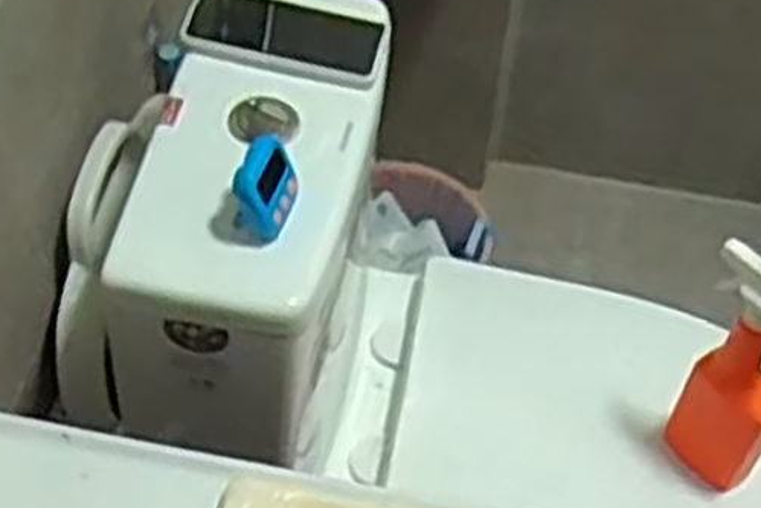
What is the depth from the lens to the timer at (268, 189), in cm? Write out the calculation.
Edges: (283, 143), (240, 230)
True span across the view: about 7.0 cm
Apparent span = sqrt((283 - 240)^2 + (230 - 143)^2) = 97 px
Focal length: about 1220 px
Depth = focal length * true span / apparent span = 1220 * 7.0 / 97 = 88.0 cm
